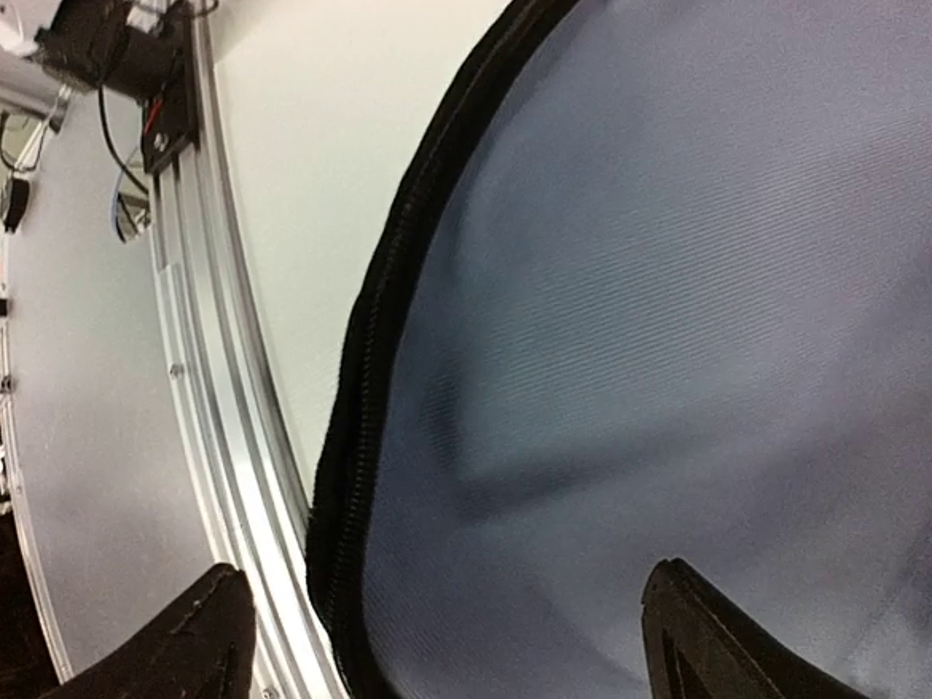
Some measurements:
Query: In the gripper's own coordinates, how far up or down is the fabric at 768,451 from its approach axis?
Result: down 40 mm
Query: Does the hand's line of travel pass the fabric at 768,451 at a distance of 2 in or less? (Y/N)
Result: N
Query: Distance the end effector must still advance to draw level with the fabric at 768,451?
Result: approx. 80 mm
